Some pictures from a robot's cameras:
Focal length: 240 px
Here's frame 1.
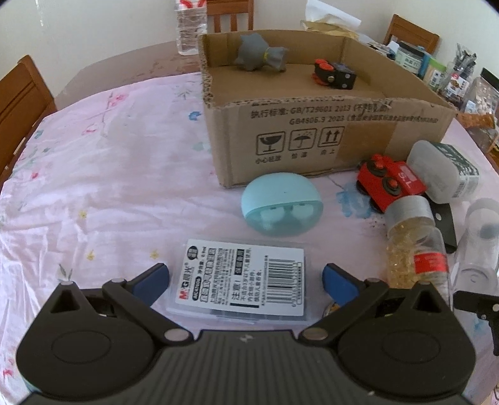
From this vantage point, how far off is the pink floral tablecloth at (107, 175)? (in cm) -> Approximately 19.5cm
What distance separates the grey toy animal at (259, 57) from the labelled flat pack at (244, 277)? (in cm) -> Approximately 28.9cm
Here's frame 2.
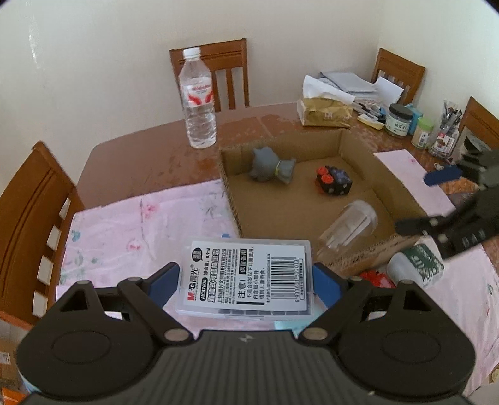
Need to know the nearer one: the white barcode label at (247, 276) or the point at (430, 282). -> The white barcode label at (247, 276)
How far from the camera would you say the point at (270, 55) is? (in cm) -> Approximately 112.8cm
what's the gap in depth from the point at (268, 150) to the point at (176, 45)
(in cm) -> Approximately 57.2cm
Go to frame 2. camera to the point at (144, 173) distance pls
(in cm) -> Approximately 46.1cm
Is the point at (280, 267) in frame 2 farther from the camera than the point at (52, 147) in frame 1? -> No
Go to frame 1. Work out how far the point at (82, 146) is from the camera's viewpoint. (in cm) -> Approximately 22.5cm
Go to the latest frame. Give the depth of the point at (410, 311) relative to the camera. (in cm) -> Approximately 6.0cm
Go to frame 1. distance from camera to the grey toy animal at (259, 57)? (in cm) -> Approximately 28.3cm
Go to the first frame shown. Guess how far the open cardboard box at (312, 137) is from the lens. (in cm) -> Approximately 16.2cm
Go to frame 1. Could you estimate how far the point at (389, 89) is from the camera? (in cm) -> Approximately 26.0cm
